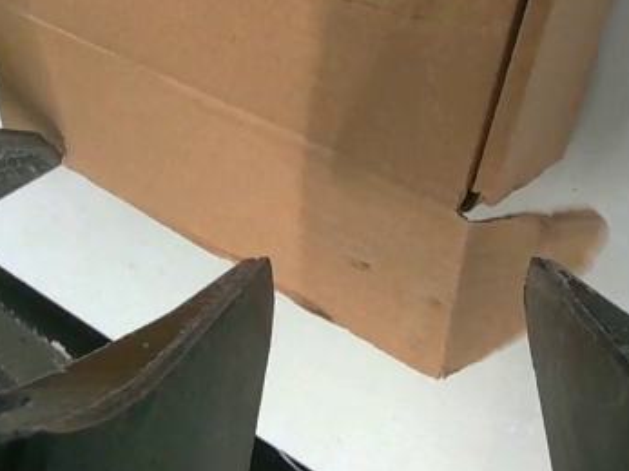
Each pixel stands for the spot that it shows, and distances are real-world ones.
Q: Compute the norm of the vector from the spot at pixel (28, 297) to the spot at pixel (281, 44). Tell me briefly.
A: My estimate is 264mm.
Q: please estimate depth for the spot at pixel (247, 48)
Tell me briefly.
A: The depth is 171mm.
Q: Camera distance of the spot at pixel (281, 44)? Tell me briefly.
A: Approximately 164mm.
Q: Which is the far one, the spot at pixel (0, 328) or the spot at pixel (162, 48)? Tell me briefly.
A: The spot at pixel (0, 328) sits farther back.
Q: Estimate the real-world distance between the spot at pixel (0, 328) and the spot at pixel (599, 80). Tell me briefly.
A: That's roughly 336mm.
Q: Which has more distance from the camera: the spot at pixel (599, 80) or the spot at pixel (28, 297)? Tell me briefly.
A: the spot at pixel (28, 297)
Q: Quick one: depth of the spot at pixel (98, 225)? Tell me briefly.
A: About 320mm.
